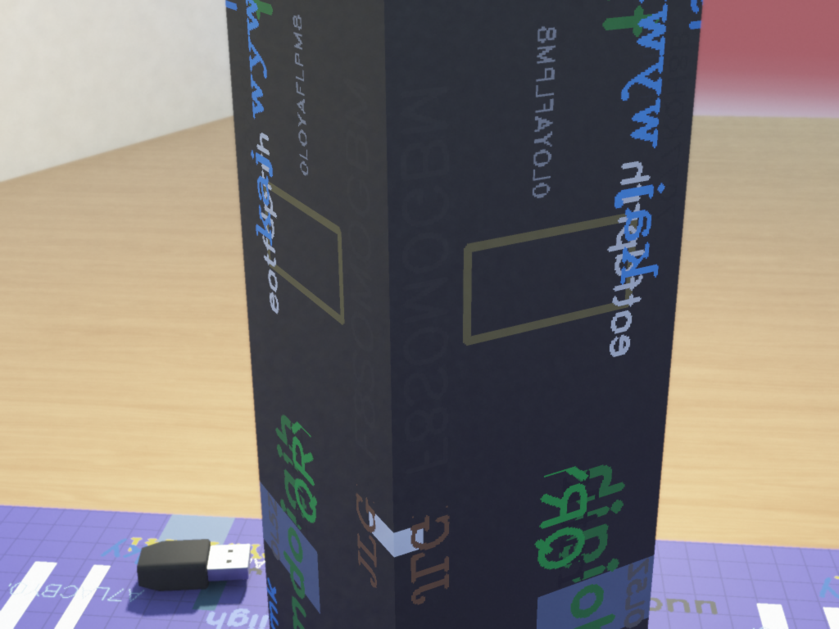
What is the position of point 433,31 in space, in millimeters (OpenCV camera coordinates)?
(2, -45, 180)

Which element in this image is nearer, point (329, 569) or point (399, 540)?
point (399, 540)

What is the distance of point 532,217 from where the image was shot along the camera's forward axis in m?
0.202

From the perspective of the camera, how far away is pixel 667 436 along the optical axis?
84.63 inches

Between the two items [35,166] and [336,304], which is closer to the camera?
[336,304]

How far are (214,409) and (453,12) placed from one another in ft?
6.998

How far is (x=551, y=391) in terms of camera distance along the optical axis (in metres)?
0.219

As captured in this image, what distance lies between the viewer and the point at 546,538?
23.2 centimetres

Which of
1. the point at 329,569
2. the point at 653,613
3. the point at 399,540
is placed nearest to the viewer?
the point at 399,540

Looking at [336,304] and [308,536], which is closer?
[336,304]

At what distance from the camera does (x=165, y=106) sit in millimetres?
4324

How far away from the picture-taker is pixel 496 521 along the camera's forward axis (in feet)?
0.734

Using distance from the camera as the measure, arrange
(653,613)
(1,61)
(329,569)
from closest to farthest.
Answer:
1. (329,569)
2. (653,613)
3. (1,61)

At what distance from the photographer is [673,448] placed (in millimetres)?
2106

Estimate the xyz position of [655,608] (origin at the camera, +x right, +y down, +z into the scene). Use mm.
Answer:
(68, 84, 327)

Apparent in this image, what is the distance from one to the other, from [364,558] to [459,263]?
6.8 centimetres

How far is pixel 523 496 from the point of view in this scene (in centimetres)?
22.5

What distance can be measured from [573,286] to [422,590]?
0.066 m

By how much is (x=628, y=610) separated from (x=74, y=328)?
2531 millimetres

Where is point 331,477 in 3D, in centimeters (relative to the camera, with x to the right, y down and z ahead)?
(-1.8, 3.4, 23.5)

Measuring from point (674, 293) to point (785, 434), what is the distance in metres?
2.044

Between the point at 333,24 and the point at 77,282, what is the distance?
2.857 m

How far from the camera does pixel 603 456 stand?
9.14 inches
